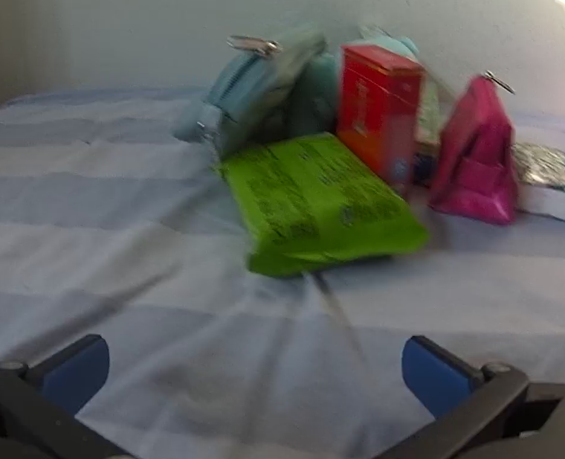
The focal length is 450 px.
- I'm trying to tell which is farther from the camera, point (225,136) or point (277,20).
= point (277,20)
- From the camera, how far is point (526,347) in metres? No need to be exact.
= 0.18
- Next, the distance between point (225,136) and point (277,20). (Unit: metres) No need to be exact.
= 0.26
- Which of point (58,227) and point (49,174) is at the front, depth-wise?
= point (58,227)
